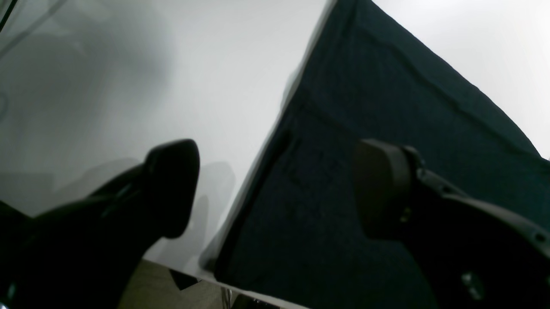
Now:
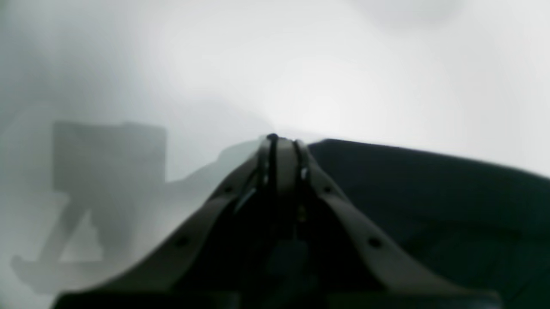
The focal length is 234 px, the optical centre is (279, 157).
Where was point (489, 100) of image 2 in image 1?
[456, 41]
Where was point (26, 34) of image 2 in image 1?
out of view
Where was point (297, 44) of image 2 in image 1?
out of view
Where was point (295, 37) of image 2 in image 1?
out of view
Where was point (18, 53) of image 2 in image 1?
out of view
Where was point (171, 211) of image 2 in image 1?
[315, 27]
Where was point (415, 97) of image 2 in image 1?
[427, 24]
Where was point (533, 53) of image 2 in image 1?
[476, 29]
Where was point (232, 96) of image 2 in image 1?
out of view
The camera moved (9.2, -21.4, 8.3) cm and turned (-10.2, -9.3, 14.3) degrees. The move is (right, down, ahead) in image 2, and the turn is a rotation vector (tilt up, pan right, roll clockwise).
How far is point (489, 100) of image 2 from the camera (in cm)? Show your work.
Match in image 1: (456, 41)
Lens distortion: small
With the camera's turn undone = (456, 41) rotated by (10.2, 9.3, -14.3) degrees = (505, -103)
Shift in y = -103 − 100 = -203 px
Pixels from centre = -103 − 157 = -260 px
Depth = (focal length × move down − pixels from centre × move ahead) / shift = (234 × (-21.4) − (-260) × 8.3) / (-203) = (-5007.6 − (-2158)) / (-203) = -2849.6 / (-203) = 14.0 cm
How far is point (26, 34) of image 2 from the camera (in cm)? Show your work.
Match in image 1: out of view, so can't triangulate
Depth ≈ 10.6 cm
